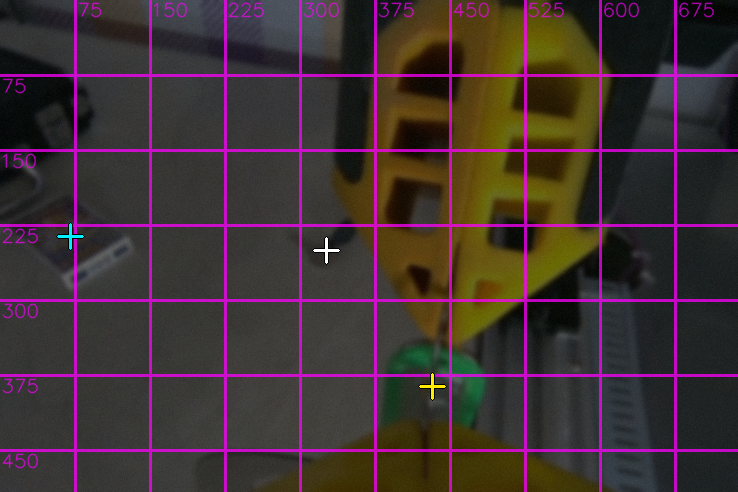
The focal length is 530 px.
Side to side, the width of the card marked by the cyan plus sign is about 6.2 cm.
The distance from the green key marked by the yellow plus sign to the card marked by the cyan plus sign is 45.5 cm.
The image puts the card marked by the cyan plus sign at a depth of 44.2 cm.
